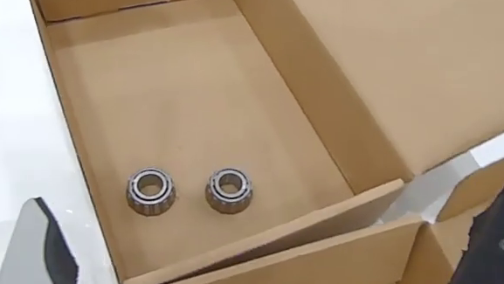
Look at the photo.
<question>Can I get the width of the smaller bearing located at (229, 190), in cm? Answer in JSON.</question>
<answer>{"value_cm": 3.7}</answer>
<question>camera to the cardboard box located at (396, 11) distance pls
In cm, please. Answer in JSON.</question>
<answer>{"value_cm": 36.6}</answer>
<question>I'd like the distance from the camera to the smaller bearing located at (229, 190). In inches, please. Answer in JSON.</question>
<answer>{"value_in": 13.5}</answer>
